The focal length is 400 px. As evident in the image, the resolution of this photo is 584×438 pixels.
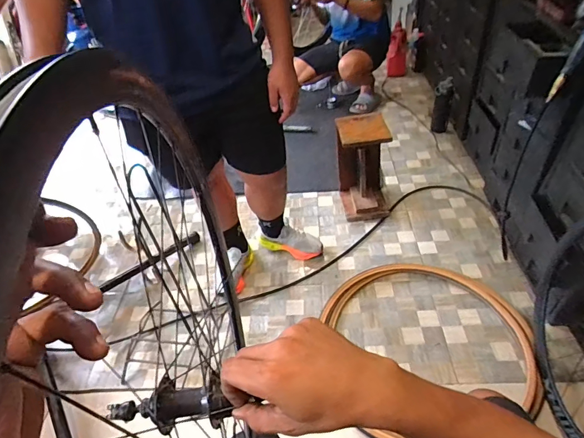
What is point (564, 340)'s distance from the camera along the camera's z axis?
1.210m

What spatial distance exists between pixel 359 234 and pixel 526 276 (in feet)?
2.009

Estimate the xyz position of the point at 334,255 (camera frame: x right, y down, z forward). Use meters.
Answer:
(0.177, 0.152, 1.663)

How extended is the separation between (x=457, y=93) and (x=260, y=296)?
1508 millimetres

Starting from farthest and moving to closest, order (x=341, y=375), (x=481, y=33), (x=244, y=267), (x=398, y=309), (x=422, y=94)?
(x=422, y=94) → (x=481, y=33) → (x=244, y=267) → (x=398, y=309) → (x=341, y=375)

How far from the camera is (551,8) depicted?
1.250 meters

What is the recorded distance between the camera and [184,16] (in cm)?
85.8

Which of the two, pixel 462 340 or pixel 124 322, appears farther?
pixel 124 322

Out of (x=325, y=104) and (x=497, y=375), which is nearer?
(x=497, y=375)

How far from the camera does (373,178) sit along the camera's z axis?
5.809ft

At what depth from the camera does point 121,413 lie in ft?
1.254

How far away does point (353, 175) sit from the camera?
5.819ft

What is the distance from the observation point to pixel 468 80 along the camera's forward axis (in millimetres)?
1992

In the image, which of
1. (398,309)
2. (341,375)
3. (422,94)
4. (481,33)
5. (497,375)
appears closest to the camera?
(341,375)

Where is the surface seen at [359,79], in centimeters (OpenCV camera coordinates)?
(36.4, -75.4, 217.0)

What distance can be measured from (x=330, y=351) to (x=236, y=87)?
2.904 ft

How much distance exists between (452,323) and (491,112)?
3.119 feet

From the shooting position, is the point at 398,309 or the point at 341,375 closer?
the point at 341,375

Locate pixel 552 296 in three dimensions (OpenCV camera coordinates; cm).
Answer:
(81.1, 24.1, 125.6)

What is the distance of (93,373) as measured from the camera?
132.9 centimetres

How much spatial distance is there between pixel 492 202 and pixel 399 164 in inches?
19.18

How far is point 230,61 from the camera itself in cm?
100.2

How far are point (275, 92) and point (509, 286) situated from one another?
1066mm
